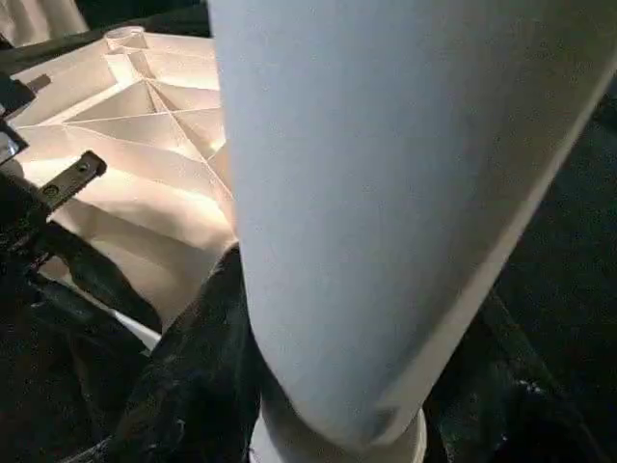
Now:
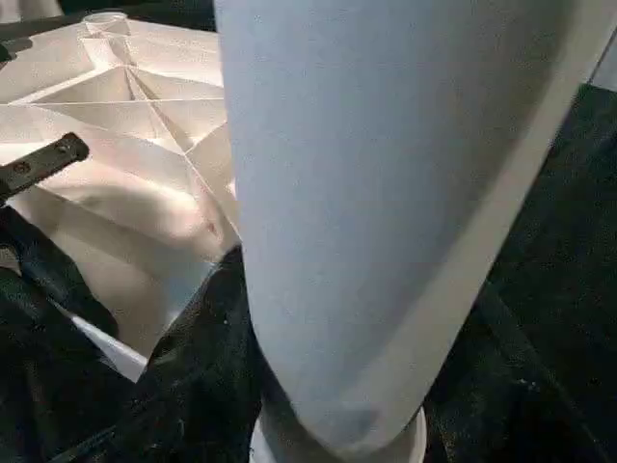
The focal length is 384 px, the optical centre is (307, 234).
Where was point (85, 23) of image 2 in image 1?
[106, 39]
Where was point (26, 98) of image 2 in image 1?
[59, 118]
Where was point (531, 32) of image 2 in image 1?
on the gripper
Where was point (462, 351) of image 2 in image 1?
on the gripper
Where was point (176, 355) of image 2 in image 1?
on the gripper
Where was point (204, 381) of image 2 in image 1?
on the gripper
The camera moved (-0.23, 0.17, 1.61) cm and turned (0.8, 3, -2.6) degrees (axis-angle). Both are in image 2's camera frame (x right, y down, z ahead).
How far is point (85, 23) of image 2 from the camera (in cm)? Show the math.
Same point in image 1: (106, 39)
Lens distortion: small
Without the rotation = (106, 39) rotated by (-0.8, -3, 2.6) degrees = (90, 31)
Disparity in y = 31 - 23 = 8 px, too small to triangulate
Depth by eye ~ 44.5 cm
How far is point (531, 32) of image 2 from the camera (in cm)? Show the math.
Same point in image 1: it moves with the camera, so can't triangulate
Depth by eye ~ 3.6 cm
